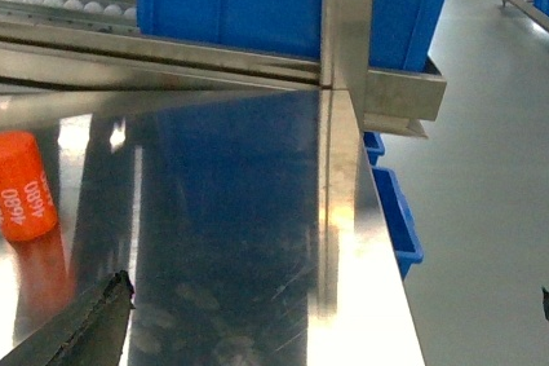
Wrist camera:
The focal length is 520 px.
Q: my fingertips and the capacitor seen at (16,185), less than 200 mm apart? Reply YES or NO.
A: NO
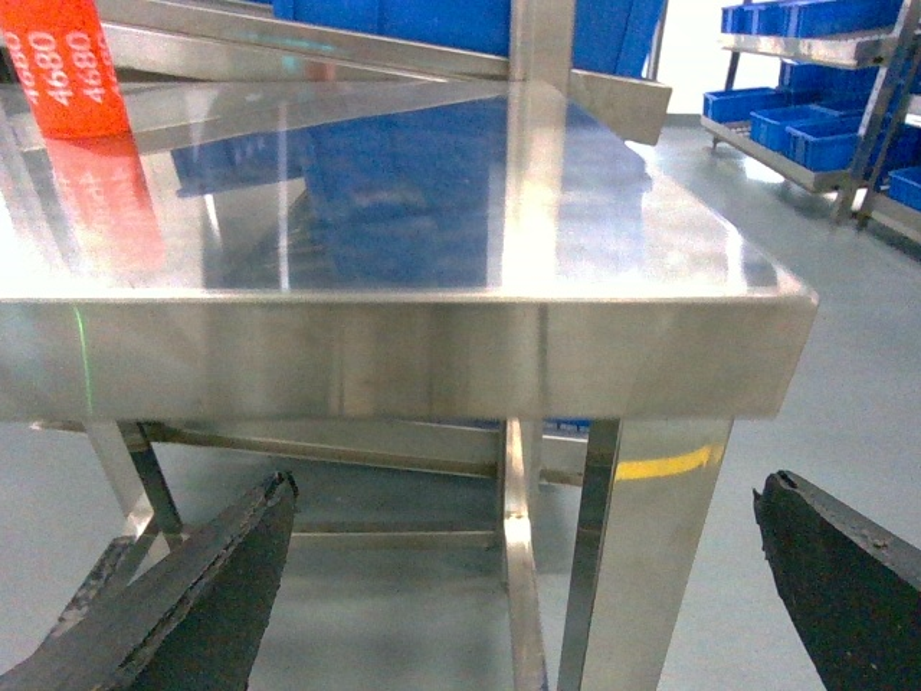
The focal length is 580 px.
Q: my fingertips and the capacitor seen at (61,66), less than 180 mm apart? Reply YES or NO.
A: NO
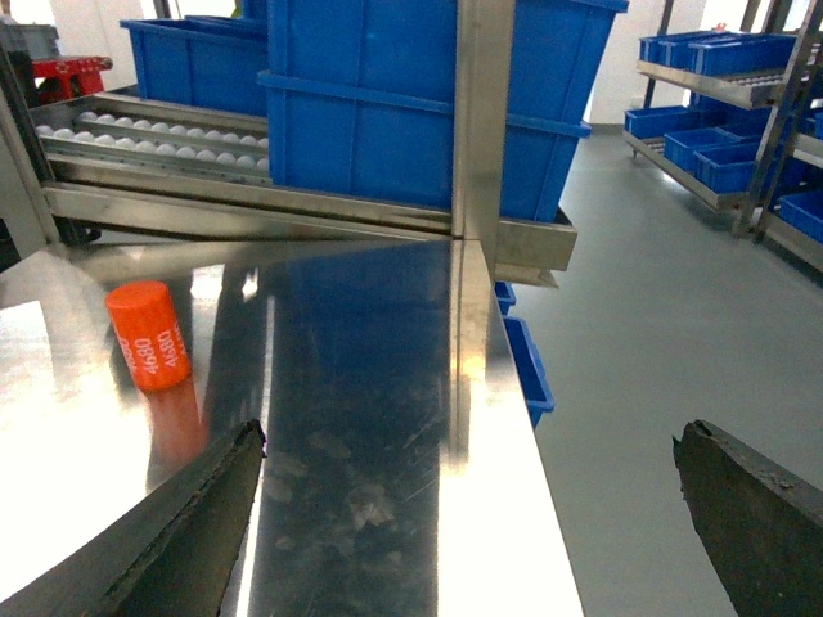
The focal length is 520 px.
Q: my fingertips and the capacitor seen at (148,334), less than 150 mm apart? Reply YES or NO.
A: NO
